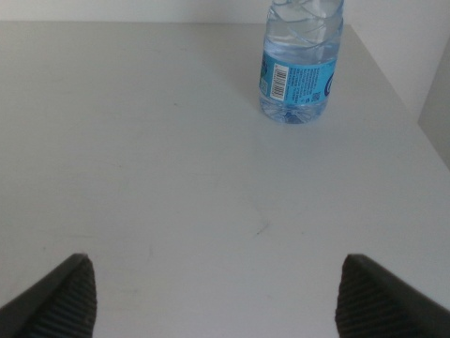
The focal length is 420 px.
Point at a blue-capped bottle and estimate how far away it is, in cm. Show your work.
Position in the image: (304, 26)
Edge pixels: (263, 56), (335, 63)
Size in pixels = sqrt((335 - 263)**2 + (63 - 56)**2) = 72 px
Actual size ~ 6.1 cm
Distance = focal length * actual size / size in pixels = 420 * 6.1 / 72 = 35.6 cm
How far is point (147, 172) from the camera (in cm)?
34.3
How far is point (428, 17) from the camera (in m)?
0.574
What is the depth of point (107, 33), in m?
0.562
